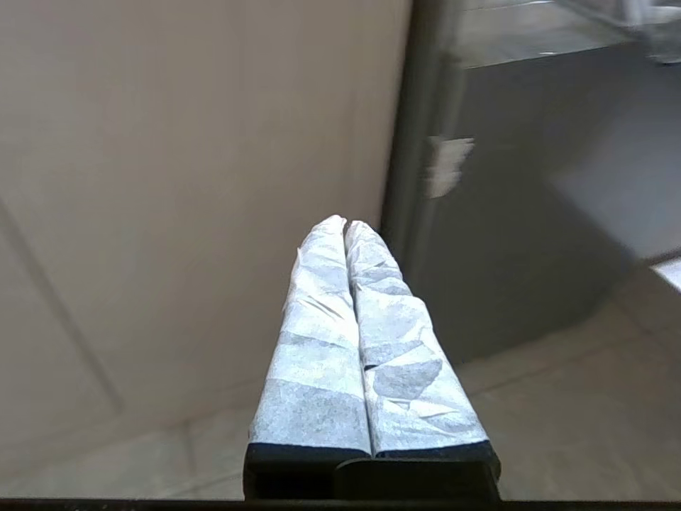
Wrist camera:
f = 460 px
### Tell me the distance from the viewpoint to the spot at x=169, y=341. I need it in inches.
Its depth is about 30.8 in.

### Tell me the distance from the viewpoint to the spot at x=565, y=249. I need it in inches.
Its depth is about 37.0 in.

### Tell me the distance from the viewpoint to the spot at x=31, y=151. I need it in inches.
Its depth is about 18.5 in.

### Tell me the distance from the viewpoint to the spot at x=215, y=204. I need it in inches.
Its depth is about 24.6 in.

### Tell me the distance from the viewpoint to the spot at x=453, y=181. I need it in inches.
Its depth is about 26.3 in.

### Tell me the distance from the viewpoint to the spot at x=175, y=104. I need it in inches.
Its depth is about 20.0 in.

